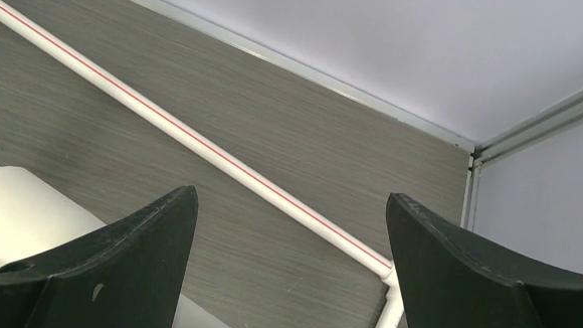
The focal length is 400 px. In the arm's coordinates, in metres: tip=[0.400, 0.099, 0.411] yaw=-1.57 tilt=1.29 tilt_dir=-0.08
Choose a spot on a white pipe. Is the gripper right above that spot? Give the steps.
White pipe: pixel (376, 263)
Where the gripper would land: (208, 284)
Gap right in the picture ≈ 0.228 m
Gap up in the picture ≈ 0.035 m
Picture right, in the arm's axes = (cos(yaw), sin(yaw)) = (cos(-1.57), sin(-1.57)) = (0.001, -1.000)
Picture up, in the arm's axes = (-sin(yaw), cos(yaw)) = (1.000, 0.001)
Move = gap right × picture right + gap up × picture up = 0.228 × (0.001, -1.000) + 0.035 × (1.000, 0.001) = (0.035, -0.228) m
Target = tip + move = (0.400, 0.099) + (0.035, -0.228) = (0.435, -0.129) m
Length of the move = √(0.035² + (-0.228)²) = 0.231 m
Lined up (within 0.02 m)? 0.231 ≥ 0.02, so no
